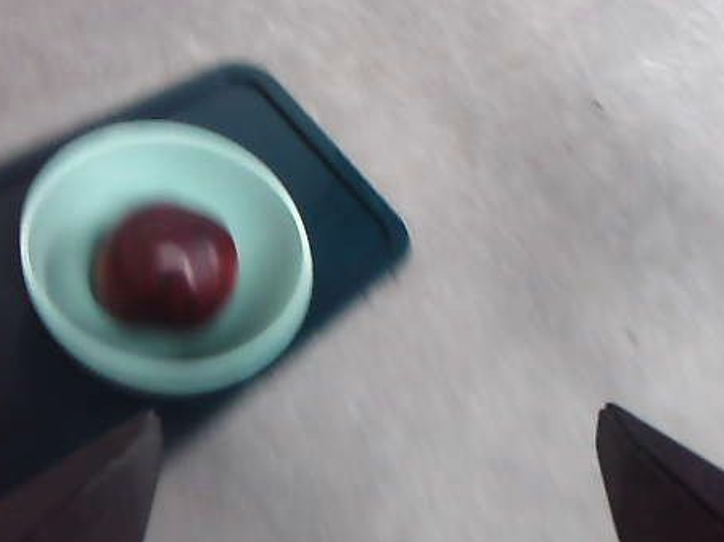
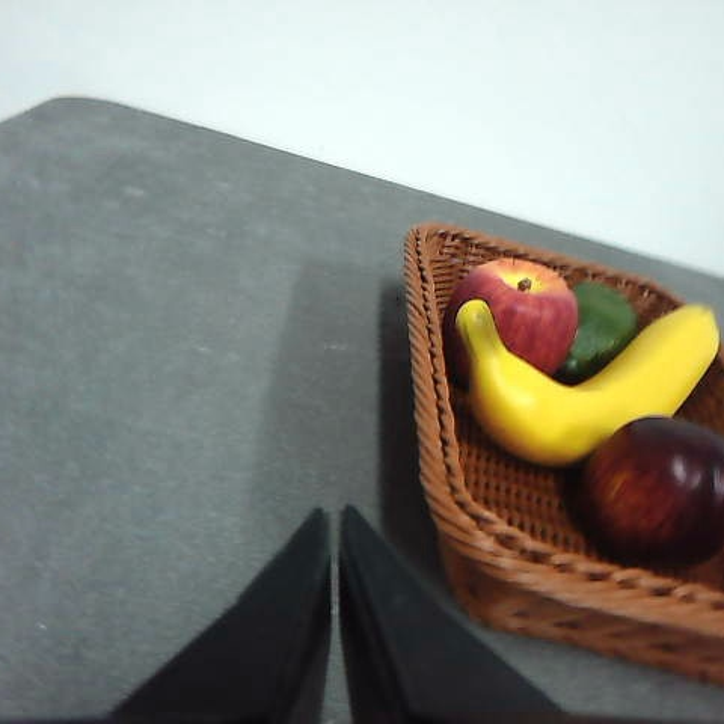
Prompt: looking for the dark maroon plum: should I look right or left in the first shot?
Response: Left.

